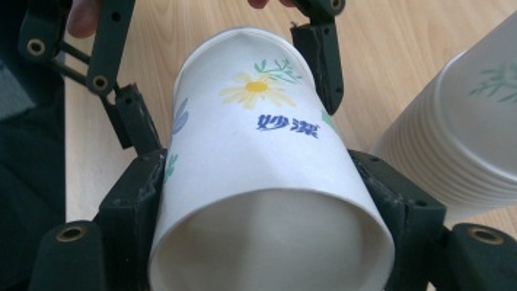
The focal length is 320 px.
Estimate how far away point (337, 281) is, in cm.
7.8
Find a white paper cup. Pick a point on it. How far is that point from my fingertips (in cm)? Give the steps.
Where the fingertips would meet: at (251, 172), depth ≈ 11.2 cm
White paper cup: at (273, 253), depth ≈ 7.6 cm
Ahead = object depth − fingertip depth = 7.6 − 11.2 = -3.6 cm
Right of the fingertips ≈ 0.2 cm
Down from the fingertips ≈ 1.7 cm
Total distance = √(ahead² + right² + down²) = √((-3.6)² + 0.2² + 1.7²) = 4.0 cm
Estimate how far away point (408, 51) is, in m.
0.27
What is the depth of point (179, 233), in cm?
7.3
